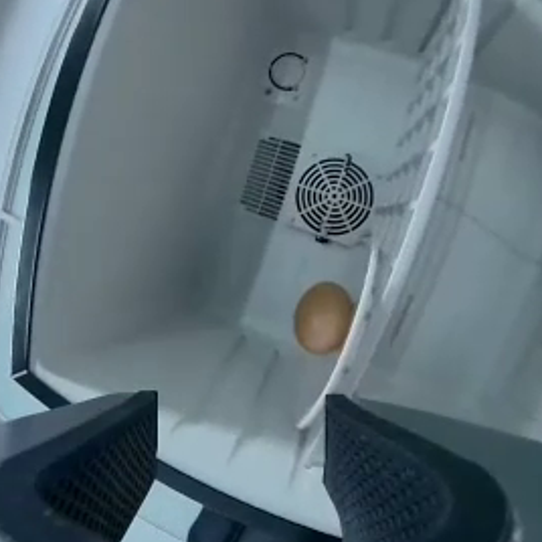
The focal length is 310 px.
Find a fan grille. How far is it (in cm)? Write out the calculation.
Pixel: (336, 193)
Edge pixels: (306, 170), (361, 224)
Size in pixels = √((361 - 306)² + (224 - 170)²) = 77 px
True size ≈ 8.0 cm
Depth = focal length · true size / size in pixels = 310 · 8.0 / 77 = 32.2 cm
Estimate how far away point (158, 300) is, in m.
0.30
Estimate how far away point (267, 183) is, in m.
0.33
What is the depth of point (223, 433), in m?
0.19
